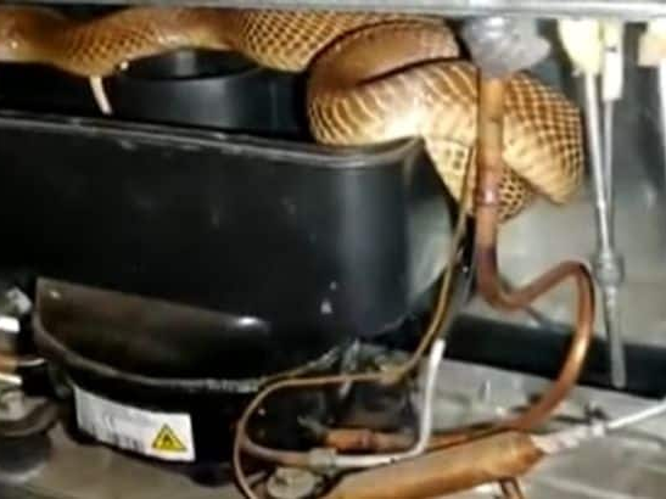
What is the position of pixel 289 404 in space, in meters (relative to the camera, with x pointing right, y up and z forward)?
(-0.03, -0.09, 0.78)

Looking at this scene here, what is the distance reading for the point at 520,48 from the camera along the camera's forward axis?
59 centimetres

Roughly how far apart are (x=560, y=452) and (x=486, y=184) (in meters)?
0.23

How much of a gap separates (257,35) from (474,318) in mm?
308

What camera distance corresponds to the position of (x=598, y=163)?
0.64 meters

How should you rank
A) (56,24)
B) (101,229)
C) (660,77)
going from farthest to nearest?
(56,24) > (101,229) > (660,77)

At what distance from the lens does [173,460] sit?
2.61 feet

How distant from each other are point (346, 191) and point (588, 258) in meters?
0.28

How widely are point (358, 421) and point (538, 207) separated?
19 cm

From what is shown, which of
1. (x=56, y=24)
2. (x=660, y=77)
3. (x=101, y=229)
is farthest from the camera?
(x=56, y=24)

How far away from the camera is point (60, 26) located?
845 millimetres

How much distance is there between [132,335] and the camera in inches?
32.0

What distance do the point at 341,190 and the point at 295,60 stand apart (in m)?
0.15

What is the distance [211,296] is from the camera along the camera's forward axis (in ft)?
2.26

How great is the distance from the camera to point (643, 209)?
2.78 feet

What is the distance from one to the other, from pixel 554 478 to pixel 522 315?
0.17 metres

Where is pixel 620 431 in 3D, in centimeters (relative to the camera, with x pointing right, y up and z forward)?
(18, -11, 82)

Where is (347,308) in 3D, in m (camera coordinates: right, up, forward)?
(0.01, -0.03, 0.66)

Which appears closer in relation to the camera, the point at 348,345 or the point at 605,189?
the point at 605,189

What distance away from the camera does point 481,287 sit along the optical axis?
70 cm

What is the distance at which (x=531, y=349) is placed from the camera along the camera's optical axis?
0.93 m

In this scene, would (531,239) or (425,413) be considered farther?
(531,239)
